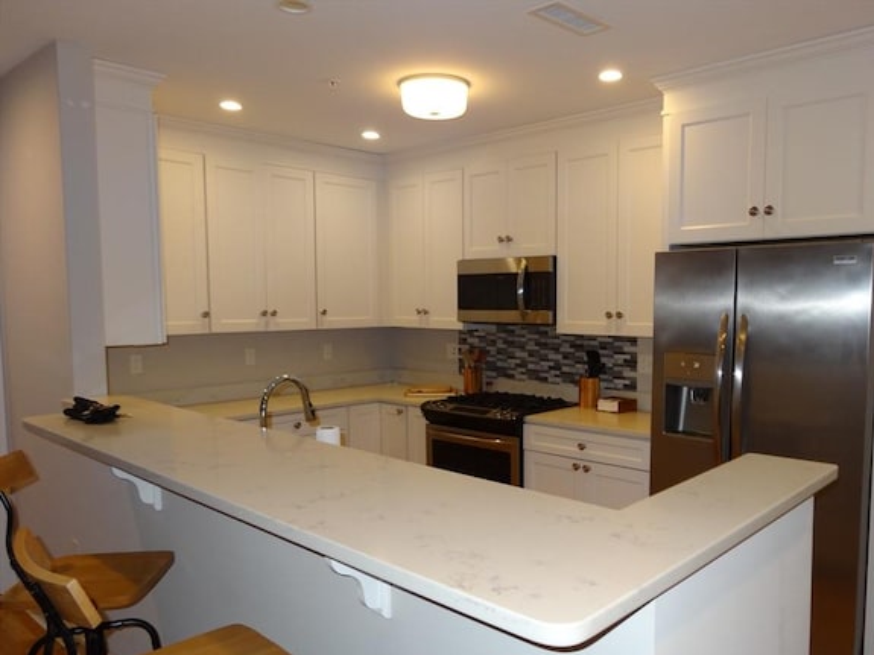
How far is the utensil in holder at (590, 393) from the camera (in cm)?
402.0
